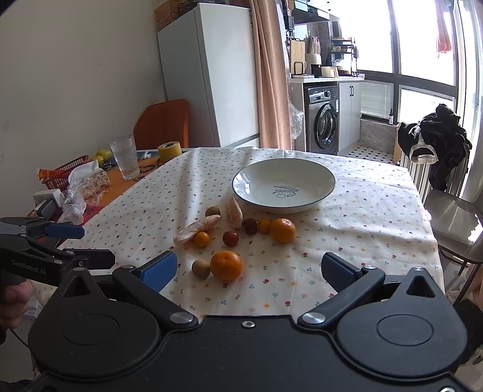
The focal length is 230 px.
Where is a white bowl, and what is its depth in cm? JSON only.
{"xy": [284, 185], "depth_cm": 48.4}
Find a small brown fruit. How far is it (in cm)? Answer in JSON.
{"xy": [201, 268], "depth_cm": 29.5}
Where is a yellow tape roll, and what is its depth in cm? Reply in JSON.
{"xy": [170, 151], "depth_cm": 71.3}
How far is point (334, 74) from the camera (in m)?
1.822
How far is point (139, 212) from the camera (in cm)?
46.1
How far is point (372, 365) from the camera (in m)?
0.034
